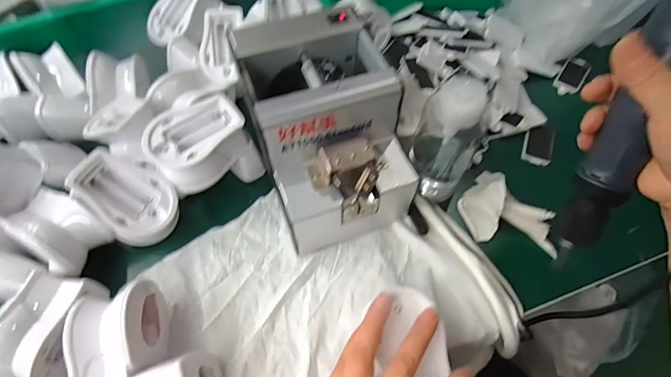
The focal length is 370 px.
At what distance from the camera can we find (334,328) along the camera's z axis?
0.35 meters

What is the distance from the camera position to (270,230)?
1.297 feet

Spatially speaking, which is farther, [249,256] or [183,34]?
[183,34]

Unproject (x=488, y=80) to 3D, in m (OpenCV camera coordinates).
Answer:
(0.191, -0.134, 0.459)

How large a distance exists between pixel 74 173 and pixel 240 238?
157mm

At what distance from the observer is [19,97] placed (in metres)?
0.43

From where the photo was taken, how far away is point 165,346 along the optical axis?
0.34 metres

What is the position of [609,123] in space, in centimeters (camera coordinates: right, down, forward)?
(20.6, -4.9, 27.3)

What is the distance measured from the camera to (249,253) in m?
0.39

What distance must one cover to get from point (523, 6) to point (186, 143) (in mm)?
499

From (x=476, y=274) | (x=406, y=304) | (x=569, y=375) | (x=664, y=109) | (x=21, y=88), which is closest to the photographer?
(x=664, y=109)

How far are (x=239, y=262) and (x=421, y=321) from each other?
0.19 meters

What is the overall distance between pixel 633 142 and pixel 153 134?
1.283ft

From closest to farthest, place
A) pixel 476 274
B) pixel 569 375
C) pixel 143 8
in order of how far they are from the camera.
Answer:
pixel 476 274 < pixel 143 8 < pixel 569 375

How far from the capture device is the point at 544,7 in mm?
514

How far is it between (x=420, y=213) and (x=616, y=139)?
18.4 centimetres

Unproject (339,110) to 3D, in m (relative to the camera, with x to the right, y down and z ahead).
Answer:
(0.004, -0.065, 0.312)

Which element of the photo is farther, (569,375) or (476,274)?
(569,375)

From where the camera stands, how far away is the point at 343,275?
0.37 meters

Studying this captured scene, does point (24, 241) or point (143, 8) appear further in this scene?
point (143, 8)

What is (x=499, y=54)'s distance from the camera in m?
0.49

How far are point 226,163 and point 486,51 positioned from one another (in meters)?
0.37

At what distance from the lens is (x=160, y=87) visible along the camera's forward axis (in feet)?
1.40
